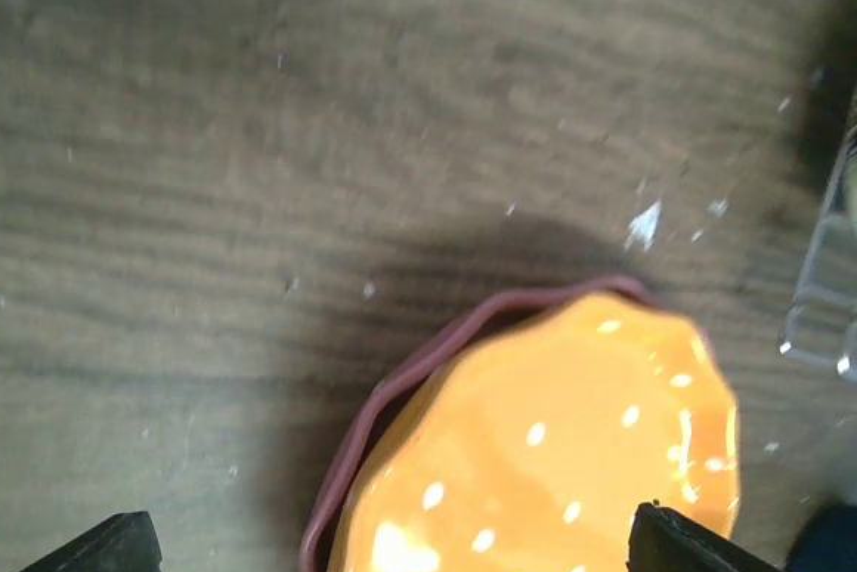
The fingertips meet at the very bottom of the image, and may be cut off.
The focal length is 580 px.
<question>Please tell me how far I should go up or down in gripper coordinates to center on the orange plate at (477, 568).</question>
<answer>down by 88 millimeters</answer>
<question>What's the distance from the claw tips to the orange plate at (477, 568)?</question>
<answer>121 millimeters</answer>
